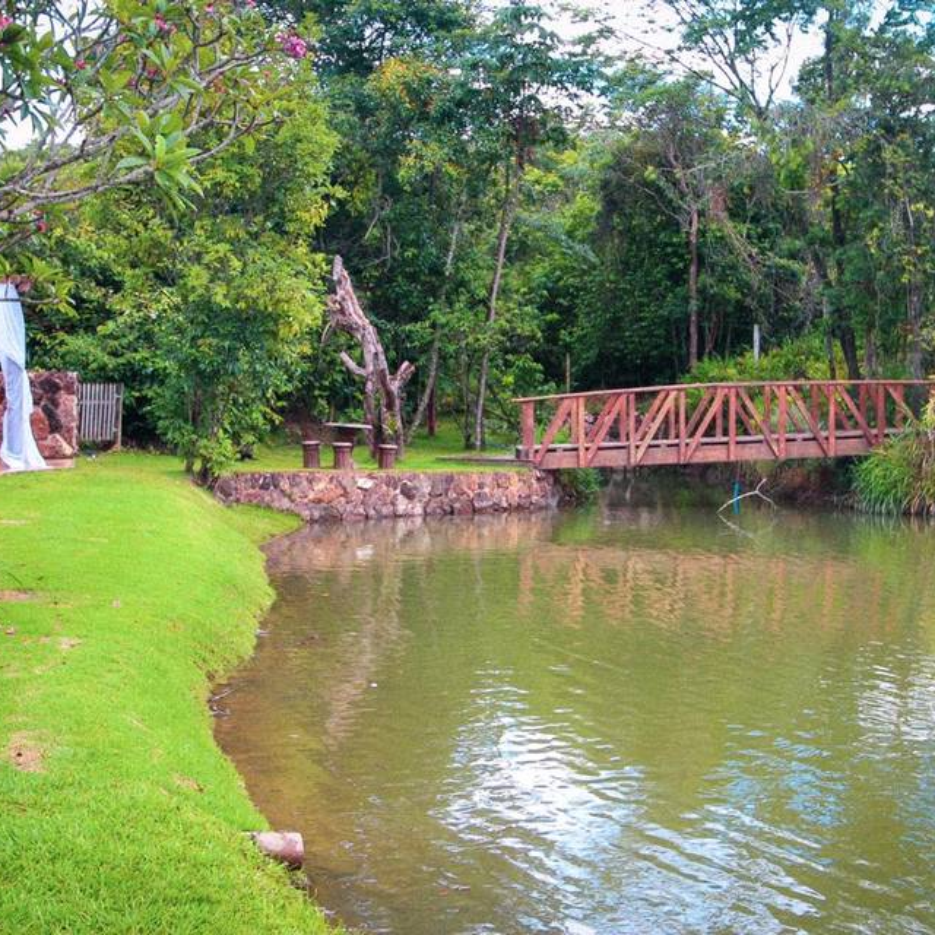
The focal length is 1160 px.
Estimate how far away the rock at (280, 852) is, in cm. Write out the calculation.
Endpoints: (252, 841), (304, 841)
Real size ≈ 23.6 cm
Size in pixels = 304 - 252 = 52 px
Distance = focal length * real size / size in pixels = 1160 * 23.6 / 52 = 526.5 cm
